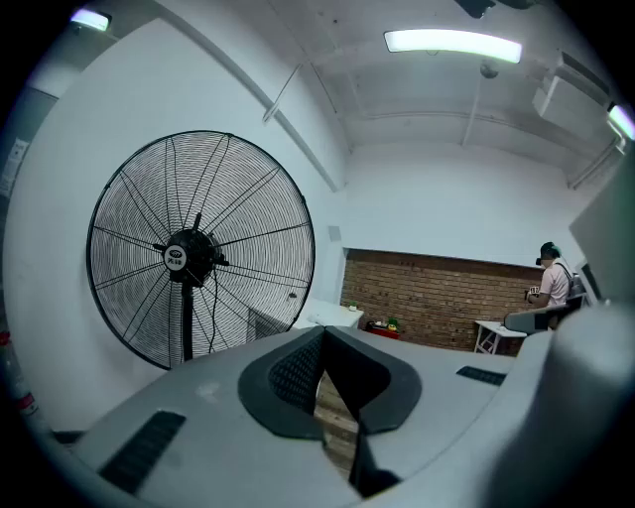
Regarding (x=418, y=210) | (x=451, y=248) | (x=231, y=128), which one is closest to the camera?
(x=231, y=128)

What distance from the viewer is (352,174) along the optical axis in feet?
6.367

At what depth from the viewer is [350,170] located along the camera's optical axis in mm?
1964

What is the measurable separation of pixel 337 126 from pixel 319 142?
2.071 feet

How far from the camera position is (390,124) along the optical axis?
4.894ft

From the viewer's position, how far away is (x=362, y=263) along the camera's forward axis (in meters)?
1.886

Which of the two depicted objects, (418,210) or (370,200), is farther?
(370,200)

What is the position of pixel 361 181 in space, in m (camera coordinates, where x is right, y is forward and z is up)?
(0.559, 1.871, 0.989)

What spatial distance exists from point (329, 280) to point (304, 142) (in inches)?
57.70

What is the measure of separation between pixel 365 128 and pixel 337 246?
167.8 centimetres

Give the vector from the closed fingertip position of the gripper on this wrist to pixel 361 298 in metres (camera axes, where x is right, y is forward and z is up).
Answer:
(0.513, 1.699, -0.502)

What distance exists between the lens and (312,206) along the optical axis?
1.416 meters

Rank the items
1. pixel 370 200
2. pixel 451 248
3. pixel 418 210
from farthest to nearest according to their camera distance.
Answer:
pixel 370 200
pixel 418 210
pixel 451 248

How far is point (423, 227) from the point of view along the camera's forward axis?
1.483 m

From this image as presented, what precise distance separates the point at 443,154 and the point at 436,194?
0.689m

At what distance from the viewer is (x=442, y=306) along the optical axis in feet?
4.516

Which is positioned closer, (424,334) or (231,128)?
(231,128)

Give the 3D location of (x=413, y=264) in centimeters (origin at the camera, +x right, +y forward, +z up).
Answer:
(110.1, 161.0, -12.2)

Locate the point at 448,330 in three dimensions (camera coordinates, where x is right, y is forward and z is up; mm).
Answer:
(1451, 1271, -868)

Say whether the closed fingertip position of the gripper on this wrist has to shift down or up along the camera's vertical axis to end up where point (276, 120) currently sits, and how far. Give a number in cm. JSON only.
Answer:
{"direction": "up", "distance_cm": 101.6}

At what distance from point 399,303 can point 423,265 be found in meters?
0.526

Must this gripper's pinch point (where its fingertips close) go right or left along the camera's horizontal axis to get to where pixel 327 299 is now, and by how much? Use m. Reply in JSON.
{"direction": "right", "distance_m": 0.085}

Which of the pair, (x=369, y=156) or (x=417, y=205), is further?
(x=369, y=156)

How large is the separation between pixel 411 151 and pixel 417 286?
1799mm

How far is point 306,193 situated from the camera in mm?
1303

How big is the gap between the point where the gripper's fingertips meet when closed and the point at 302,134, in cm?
137.7

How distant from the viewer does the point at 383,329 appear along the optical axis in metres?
1.454
